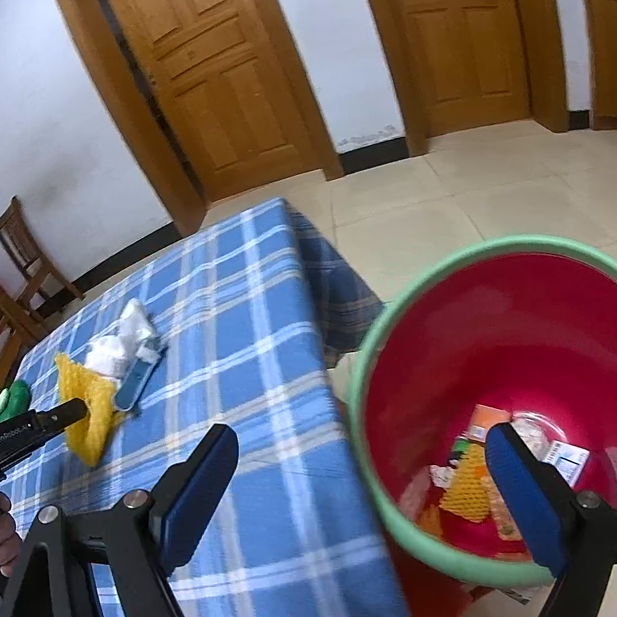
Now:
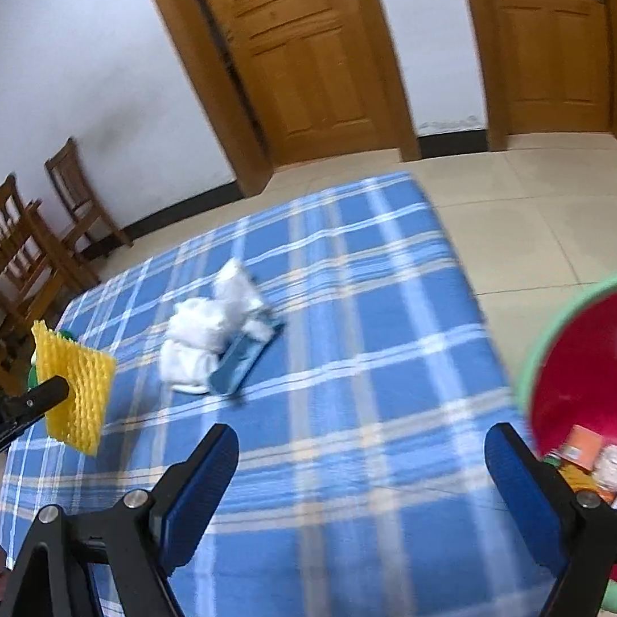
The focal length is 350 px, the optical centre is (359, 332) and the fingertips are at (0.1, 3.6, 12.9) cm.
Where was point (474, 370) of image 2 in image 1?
[293, 361]
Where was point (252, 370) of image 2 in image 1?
[145, 387]
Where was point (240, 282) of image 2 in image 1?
[136, 318]
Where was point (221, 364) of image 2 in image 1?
[121, 386]
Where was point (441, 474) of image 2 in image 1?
[261, 448]
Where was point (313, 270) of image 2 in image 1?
[191, 300]
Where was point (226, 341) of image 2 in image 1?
[127, 367]
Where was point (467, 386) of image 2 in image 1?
[285, 374]
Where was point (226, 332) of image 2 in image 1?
[127, 360]
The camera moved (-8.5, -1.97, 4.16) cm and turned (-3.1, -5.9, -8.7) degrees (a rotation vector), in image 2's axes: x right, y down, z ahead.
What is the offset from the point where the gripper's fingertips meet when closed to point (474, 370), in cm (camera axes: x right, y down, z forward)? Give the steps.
Same point in image 1: (293, 361)
Lens distortion: small
Corrected for the turn = (293, 361) rotated by (3.1, 5.9, 8.7) degrees = (328, 334)
Shift in x = 328 - 474 = -146 px
Pixels from centre = 328 - 359 = -31 px
Depth = (focal length · move right - pixels from centre · move ahead) / shift = (350 · (-8.5) - (-31) · 4.16) / (-146) = (-2975 - (-128.96)) / (-146) = -2846.04 / (-146) = 19.5 cm
Right of the camera ≈ 6.7 cm
Down from the camera ≈ 2.2 cm
From the fingertips = (right, down, depth) - fingertips = (6.7, 2.2, 19.5) - (0.1, 3.6, 12.9) = (6.6, -1.4, 6.6) cm
Between the fingers? no
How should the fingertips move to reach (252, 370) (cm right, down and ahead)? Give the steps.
Same point in image 1: (145, 387)
Lens distortion: too large to triangulate
Depth by eye ≈ 23.1 cm
Right of the camera ≈ -7.4 cm
Down from the camera ≈ 2.6 cm
From the fingertips = (right, down, depth) - fingertips = (-7.4, 2.6, 23.1) - (0.1, 3.6, 12.9) = (-7.5, -1.0, 10.2) cm
Between the fingers? no
